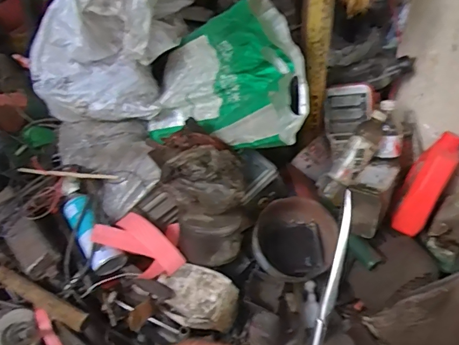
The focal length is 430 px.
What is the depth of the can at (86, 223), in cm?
87.7
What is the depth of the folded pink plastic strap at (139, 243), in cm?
88.7
